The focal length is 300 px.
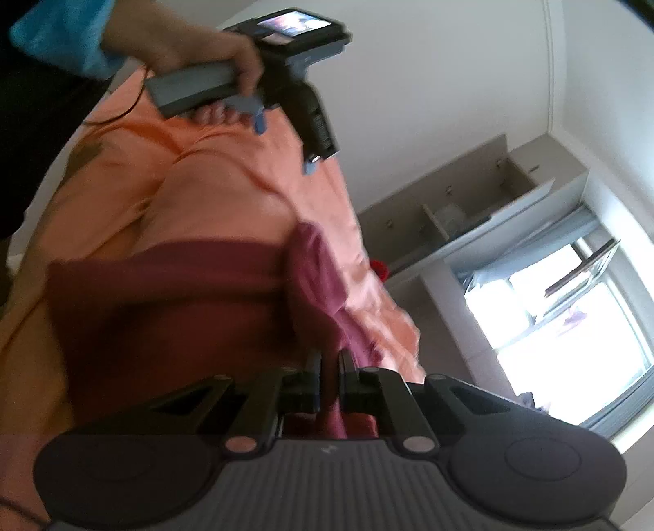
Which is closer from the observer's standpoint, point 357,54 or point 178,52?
point 178,52

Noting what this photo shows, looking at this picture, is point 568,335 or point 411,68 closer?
point 411,68

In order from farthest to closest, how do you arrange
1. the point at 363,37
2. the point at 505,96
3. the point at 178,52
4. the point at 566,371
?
the point at 566,371, the point at 505,96, the point at 363,37, the point at 178,52

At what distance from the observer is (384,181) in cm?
201.2

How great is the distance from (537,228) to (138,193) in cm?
276.3

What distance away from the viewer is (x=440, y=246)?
1798 mm

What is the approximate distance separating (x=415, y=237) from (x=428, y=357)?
1.048 meters

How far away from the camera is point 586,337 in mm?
2011

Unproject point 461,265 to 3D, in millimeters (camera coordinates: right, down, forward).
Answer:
(1000, -147, 2143)

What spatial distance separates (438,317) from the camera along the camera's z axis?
93.15 inches

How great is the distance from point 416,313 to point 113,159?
2462 mm

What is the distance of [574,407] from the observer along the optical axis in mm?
1780

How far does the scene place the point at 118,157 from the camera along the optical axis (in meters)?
0.225

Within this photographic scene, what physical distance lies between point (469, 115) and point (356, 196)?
1.024 m

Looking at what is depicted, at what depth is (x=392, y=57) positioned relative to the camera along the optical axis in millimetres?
1288

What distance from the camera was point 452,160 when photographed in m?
1.996

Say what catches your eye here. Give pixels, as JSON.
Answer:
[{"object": "maroon shirt", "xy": [172, 311]}]

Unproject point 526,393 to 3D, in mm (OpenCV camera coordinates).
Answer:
(1276, 705, 1567)
